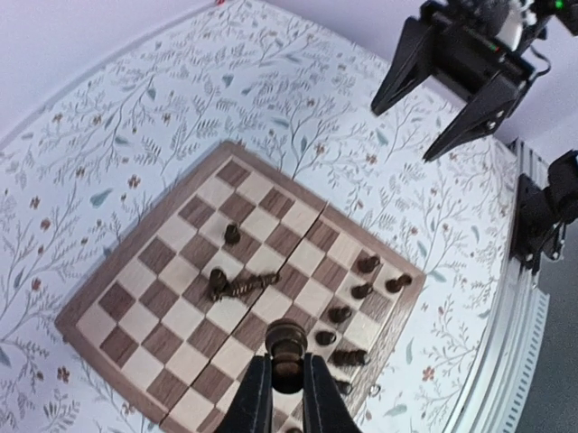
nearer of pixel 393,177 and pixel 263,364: Pixel 263,364.
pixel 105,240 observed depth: 0.30 m.
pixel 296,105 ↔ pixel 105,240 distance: 0.32 m.
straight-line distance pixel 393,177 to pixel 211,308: 0.29 m.
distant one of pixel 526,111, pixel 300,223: Pixel 526,111.
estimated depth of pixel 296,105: 0.44 m.
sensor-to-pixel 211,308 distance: 0.27 m.
